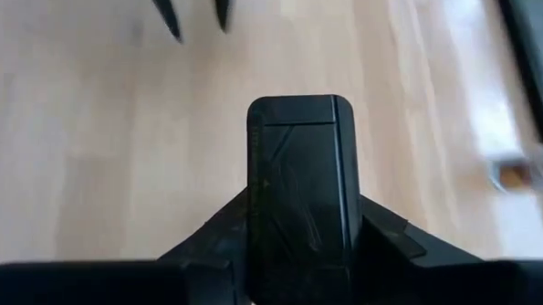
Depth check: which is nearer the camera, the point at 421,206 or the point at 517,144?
point at 421,206
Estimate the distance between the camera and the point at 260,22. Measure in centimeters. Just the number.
31.3
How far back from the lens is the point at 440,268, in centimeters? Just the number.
4.9
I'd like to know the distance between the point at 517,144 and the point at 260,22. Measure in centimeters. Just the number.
34.3
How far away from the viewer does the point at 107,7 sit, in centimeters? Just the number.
27.2
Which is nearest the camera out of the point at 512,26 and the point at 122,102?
point at 122,102
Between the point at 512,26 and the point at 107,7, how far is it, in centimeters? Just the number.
51.8
